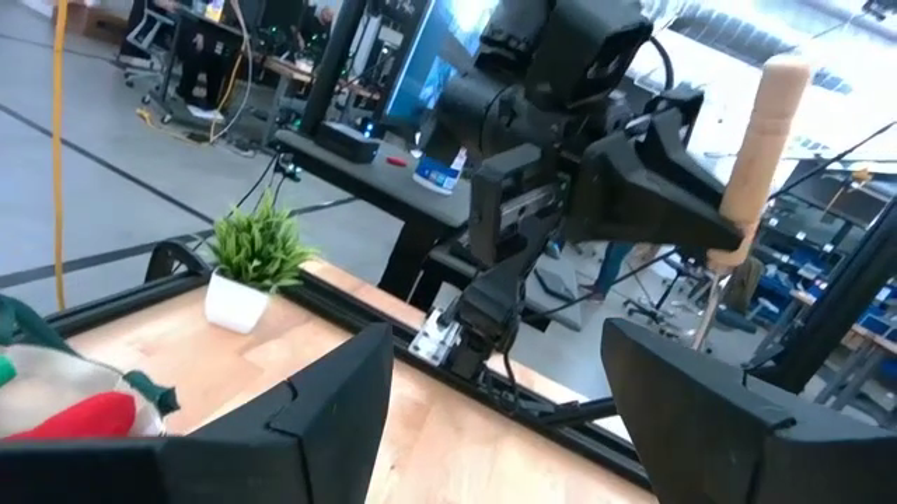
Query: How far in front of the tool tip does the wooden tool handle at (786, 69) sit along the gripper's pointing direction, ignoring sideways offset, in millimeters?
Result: About 87mm along the axis.
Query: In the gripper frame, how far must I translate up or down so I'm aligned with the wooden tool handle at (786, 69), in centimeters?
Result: Go 6.4cm up.
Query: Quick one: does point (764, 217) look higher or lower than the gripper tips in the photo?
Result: In the photo, point (764, 217) appears higher than the gripper tips.
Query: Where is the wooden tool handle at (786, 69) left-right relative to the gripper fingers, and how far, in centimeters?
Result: About 11.6cm to the right.
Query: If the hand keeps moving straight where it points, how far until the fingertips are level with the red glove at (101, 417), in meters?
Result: Close to 0.078m.
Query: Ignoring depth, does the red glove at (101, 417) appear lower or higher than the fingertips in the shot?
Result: In the shot, the red glove at (101, 417) appears lower than the fingertips.
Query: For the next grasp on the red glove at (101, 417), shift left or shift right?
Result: Left, as far as I can tell.
